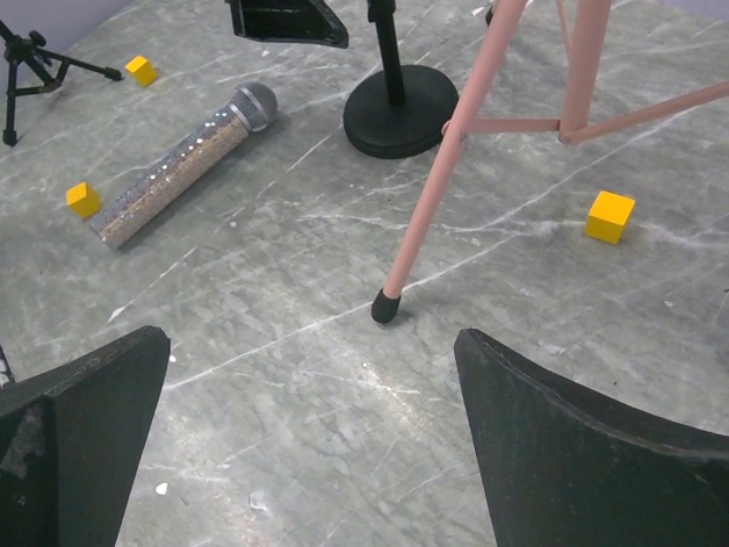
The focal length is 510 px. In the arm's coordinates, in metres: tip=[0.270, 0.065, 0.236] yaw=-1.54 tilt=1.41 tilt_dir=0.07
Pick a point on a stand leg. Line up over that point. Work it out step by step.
Stand leg: at (493, 47)
Spot straight below the gripper: (413, 473)
Gap right in the picture ≈ 0.083 m
Gap up in the picture ≈ 0.186 m
Picture right, in the arm's axes = (cos(yaw), sin(yaw)) = (cos(-1.54), sin(-1.54)) = (0.031, -1.000)
Picture up, in the arm's axes = (-sin(yaw), cos(yaw)) = (1.000, 0.031)
Move = gap right × picture right + gap up × picture up = 0.083 × (0.031, -1.000) + 0.186 × (1.000, 0.031) = (0.189, -0.077) m
Target = tip + move = (0.270, 0.065) + (0.189, -0.077) = (0.459, -0.012) m
Length of the move = √(0.189² + (-0.077)²) = 0.204 m
Lined up before the move (within 0.02 m)? 0.204 ≥ 0.02, so no
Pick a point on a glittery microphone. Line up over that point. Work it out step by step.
Glittery microphone: at (247, 113)
Spot straight below the gripper: (413, 473)
Gap right in the picture ≈ -0.135 m
Gap up in the picture ≈ 0.349 m
Picture right, in the arm's axes = (cos(yaw), sin(yaw)) = (cos(-1.54), sin(-1.54)) = (0.031, -1.000)
Picture up, in the arm's axes = (-sin(yaw), cos(yaw)) = (1.000, 0.031)
Move = gap right × picture right + gap up × picture up = -0.135 × (0.031, -1.000) + 0.349 × (1.000, 0.031) = (0.345, 0.146) m
Target = tip + move = (0.270, 0.065) + (0.345, 0.146) = (0.615, 0.211) m
Length of the move = √(0.345² + 0.146²) = 0.375 m
Lined up before the move (within 0.02 m)? 0.375 ≥ 0.02, so no
